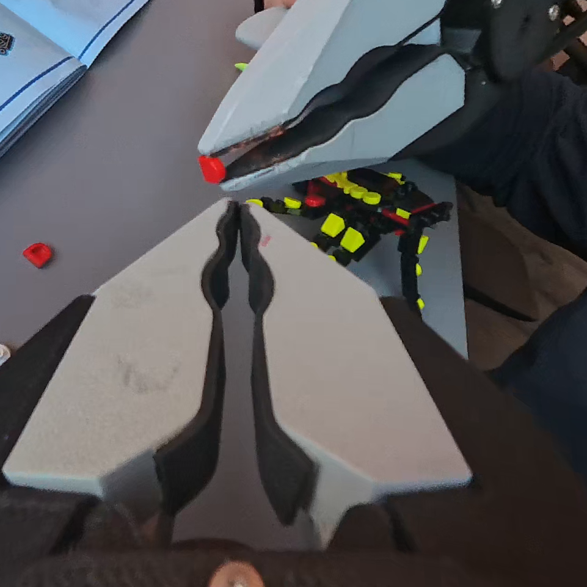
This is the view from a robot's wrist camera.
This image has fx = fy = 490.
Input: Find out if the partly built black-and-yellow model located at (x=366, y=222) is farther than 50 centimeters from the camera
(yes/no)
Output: No
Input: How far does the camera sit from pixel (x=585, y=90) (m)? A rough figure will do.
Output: 0.39 meters
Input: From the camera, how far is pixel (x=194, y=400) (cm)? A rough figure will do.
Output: 8 centimeters
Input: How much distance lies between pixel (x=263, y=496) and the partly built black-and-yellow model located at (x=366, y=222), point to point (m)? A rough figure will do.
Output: 0.13 meters
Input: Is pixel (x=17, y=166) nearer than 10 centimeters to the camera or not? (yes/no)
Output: No
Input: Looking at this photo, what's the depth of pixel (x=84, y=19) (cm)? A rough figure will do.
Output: 22 centimeters
